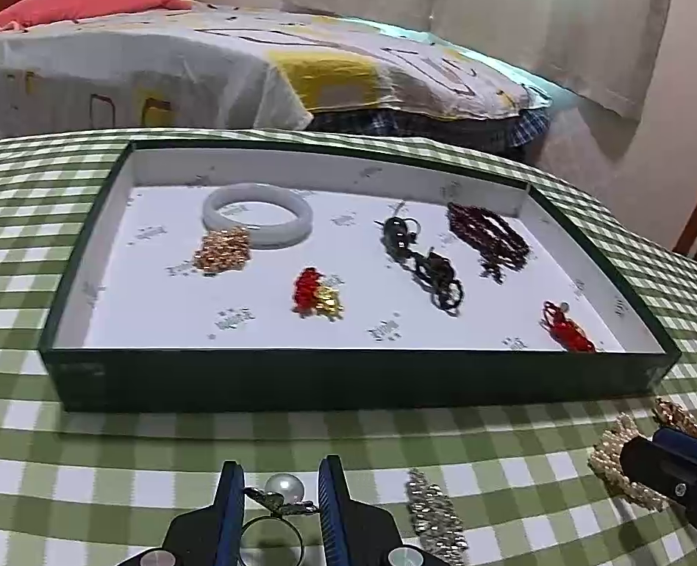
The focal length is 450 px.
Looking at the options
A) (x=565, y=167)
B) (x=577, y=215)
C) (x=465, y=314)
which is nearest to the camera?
(x=465, y=314)

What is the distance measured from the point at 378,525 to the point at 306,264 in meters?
0.181

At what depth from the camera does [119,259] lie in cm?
22.2

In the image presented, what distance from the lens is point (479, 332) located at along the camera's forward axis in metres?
0.238

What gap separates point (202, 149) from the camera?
0.981 feet

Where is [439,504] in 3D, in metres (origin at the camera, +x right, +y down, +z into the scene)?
(0.034, 0.076, 0.143)

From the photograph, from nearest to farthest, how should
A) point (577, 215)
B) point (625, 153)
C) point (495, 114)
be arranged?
point (577, 215) → point (495, 114) → point (625, 153)

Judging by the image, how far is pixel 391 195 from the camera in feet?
1.157

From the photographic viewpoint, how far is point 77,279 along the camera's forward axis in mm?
168

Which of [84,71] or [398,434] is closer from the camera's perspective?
[398,434]

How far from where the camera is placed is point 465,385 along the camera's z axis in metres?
0.181

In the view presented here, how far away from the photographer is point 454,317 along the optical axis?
0.799ft

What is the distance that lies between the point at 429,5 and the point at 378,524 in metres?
2.030

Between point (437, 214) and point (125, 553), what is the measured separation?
1.017ft

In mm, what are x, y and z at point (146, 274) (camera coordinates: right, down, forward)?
(-102, -7, 215)

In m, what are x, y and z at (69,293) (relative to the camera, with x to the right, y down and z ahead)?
(-0.111, 0.001, 0.156)

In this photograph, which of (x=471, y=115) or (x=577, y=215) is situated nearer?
(x=577, y=215)

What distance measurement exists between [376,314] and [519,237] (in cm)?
16.5

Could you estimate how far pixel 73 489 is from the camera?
0.390 ft

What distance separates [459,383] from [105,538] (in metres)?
0.146

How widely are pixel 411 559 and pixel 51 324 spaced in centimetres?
13.8

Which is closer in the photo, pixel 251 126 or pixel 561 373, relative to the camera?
pixel 561 373

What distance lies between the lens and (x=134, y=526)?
0.116 m
